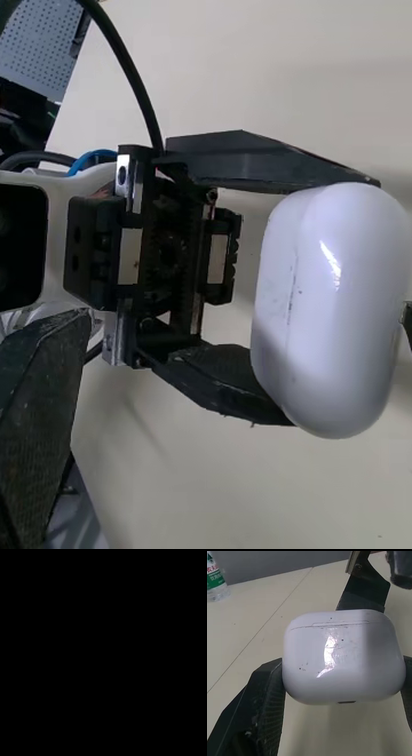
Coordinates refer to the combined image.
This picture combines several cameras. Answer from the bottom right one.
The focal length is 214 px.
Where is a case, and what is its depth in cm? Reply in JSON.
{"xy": [345, 659], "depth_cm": 8.1}
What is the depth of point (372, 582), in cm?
14.1
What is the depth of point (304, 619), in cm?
9.4
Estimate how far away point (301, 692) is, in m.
0.081
